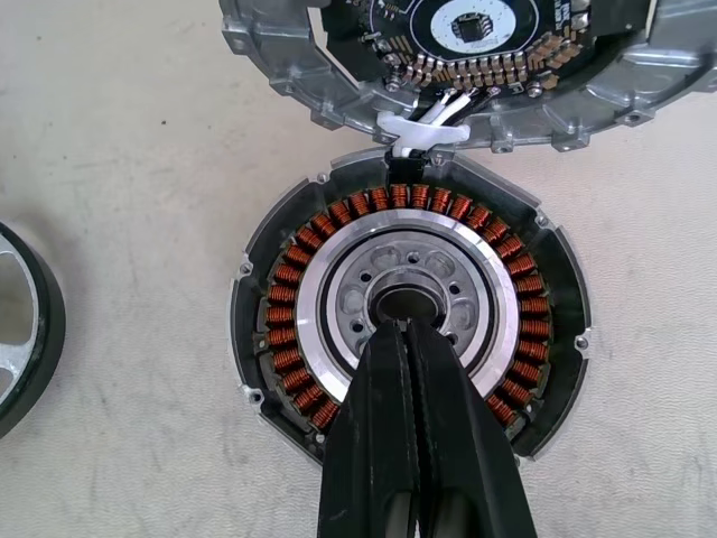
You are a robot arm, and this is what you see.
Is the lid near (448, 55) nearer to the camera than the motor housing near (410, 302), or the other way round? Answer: the lid
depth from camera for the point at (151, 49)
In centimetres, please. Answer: about 18.4 centimetres
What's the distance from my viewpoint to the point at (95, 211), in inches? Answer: about 6.1 inches
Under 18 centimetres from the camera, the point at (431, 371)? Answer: yes
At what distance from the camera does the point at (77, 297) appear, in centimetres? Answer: about 14.3 centimetres
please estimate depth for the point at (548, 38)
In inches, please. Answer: about 3.1 inches
